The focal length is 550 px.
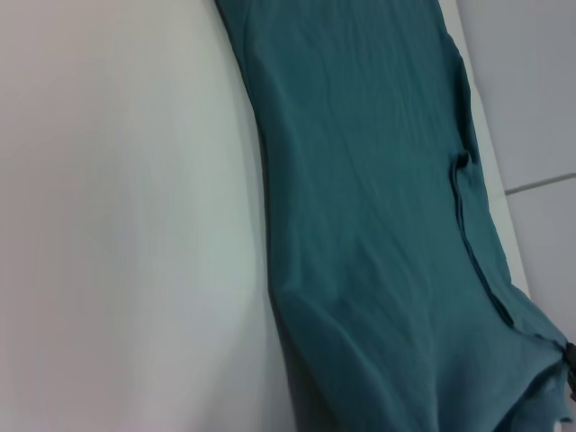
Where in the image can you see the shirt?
(378, 224)

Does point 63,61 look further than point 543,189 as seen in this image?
No

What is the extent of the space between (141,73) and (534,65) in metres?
0.83

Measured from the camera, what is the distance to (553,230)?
2.694ft

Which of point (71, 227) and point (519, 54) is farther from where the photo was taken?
point (519, 54)

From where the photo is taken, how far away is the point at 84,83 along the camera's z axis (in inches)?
6.49

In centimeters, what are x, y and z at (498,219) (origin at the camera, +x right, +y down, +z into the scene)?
(28.8, -0.1, 73.5)

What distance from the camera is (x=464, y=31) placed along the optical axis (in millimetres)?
931

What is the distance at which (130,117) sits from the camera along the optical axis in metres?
0.18

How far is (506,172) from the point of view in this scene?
34.03 inches

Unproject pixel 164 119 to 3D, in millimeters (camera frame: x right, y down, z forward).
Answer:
(-41, -35, 192)

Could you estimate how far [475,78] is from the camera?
0.91 m

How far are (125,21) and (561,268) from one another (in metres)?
0.79

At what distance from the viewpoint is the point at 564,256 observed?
0.81 m

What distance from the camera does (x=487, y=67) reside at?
0.91 meters

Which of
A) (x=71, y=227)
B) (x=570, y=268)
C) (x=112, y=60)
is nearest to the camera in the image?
(x=71, y=227)

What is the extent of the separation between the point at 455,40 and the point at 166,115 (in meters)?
0.74
